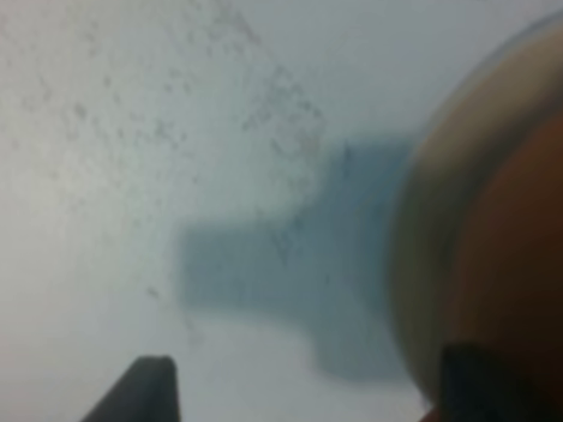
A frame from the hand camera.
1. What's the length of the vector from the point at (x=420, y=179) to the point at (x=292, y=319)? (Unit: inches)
~1.8 in
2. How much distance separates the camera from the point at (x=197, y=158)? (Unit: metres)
~0.166 m
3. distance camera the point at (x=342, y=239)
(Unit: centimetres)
~16.8 cm
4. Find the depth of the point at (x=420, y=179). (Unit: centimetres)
~16.4 cm
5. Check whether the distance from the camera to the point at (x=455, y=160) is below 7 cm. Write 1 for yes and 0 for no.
0
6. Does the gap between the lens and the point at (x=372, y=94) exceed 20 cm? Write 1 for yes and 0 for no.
0
